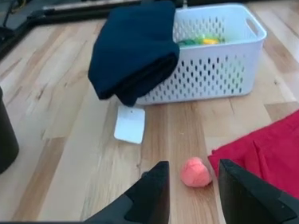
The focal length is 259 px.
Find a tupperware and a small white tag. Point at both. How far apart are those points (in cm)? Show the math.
Tupperware: at (210, 53), depth: about 31.6 cm
Small white tag: at (130, 125), depth: about 32.5 cm
Difference in the image plane: about 13.2 cm
Depth difference = 32.5 - 31.6 = 0.9 cm
Total distance = sqrt(difference in the image plane^2 + depth difference^2) = sqrt(13.2^2 + 0.9^2) = 13.2 cm
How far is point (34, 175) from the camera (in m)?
0.297
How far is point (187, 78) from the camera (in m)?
0.343
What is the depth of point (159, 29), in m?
0.337
